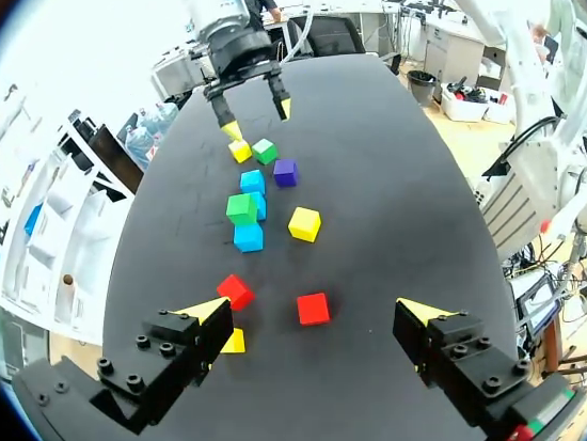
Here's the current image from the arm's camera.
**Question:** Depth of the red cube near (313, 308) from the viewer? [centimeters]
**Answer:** 22 centimeters.

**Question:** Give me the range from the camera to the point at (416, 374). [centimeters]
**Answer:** 18 centimeters.

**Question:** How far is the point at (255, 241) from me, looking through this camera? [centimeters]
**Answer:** 29 centimeters.

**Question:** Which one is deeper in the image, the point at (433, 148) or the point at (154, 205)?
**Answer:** The point at (154, 205).

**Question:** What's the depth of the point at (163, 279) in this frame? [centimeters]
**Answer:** 31 centimeters.

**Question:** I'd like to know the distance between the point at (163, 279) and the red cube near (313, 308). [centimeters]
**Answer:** 25 centimeters.

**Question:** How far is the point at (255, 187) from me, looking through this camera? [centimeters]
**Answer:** 34 centimeters.

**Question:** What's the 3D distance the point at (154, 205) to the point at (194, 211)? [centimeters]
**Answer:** 13 centimeters.

